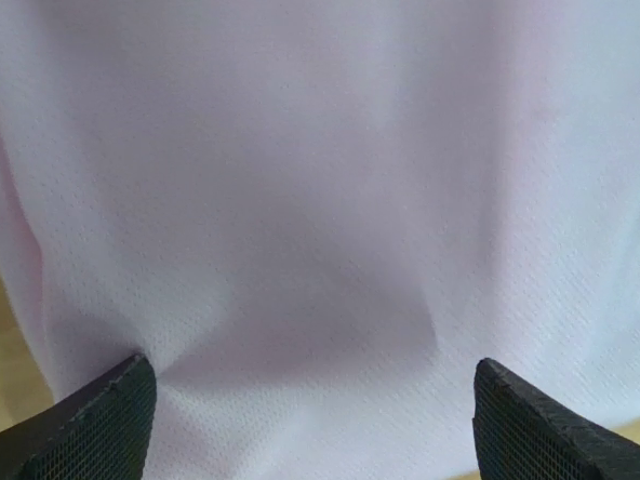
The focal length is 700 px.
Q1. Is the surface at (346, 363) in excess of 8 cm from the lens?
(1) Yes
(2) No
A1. 1

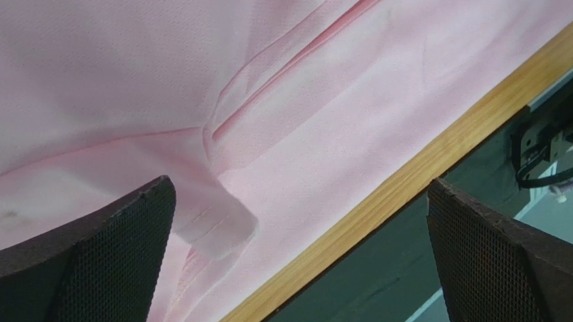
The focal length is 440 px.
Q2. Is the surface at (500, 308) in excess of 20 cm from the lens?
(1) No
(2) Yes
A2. 1

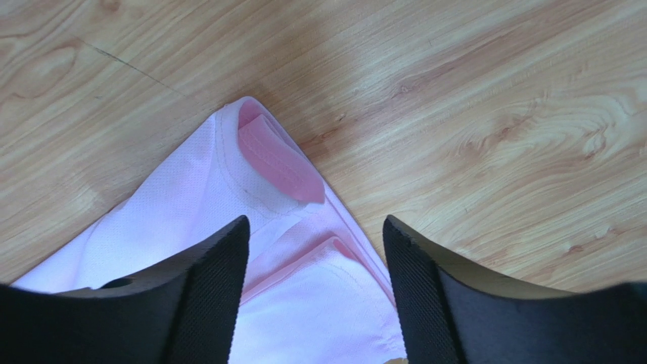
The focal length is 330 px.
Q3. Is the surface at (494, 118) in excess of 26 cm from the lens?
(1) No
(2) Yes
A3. 1

